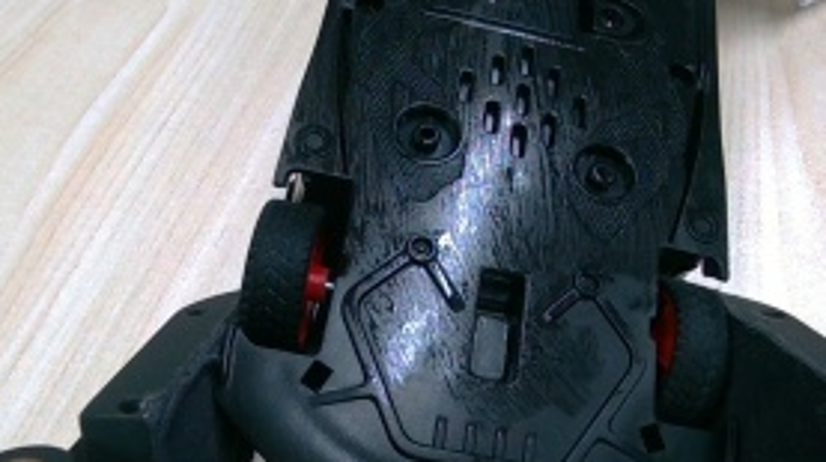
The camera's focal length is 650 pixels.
**Roughly how long would you say one of the wheels is, in m?**
About 0.018 m

**Let me know the depth of the wheels. In m, please.**
About 0.079 m

